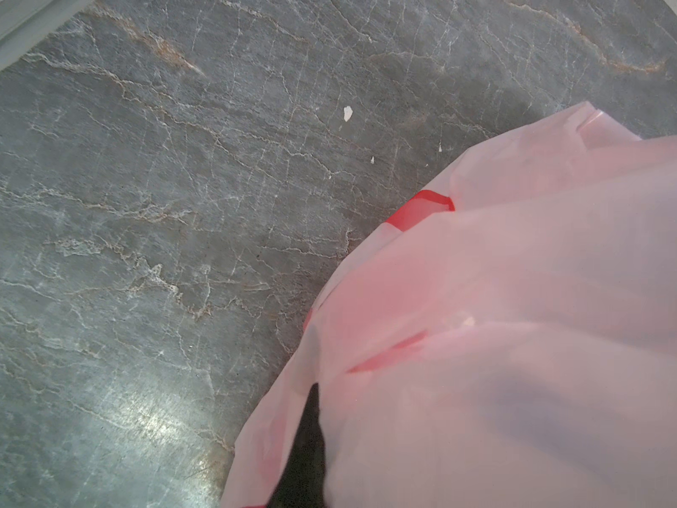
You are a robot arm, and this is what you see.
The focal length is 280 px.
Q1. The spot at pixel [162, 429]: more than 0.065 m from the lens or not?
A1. Yes

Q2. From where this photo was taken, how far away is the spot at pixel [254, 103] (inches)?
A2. About 6.9 in

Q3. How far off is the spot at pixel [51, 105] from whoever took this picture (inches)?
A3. About 5.8 in

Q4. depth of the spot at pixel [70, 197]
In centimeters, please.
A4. About 14.6 cm

